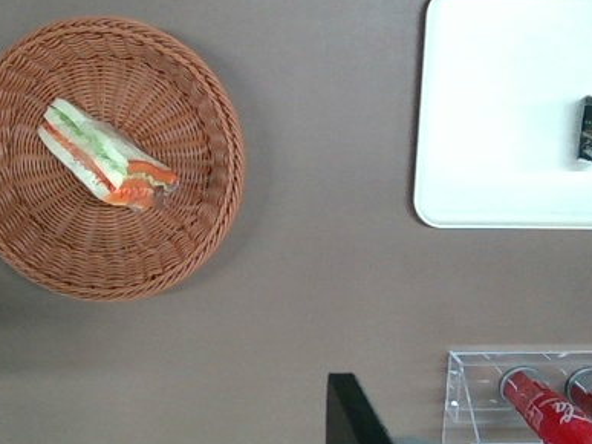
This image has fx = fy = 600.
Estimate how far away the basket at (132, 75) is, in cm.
61.3
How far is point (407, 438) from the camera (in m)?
0.720
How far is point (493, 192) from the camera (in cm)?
66.9
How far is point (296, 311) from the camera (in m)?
0.691
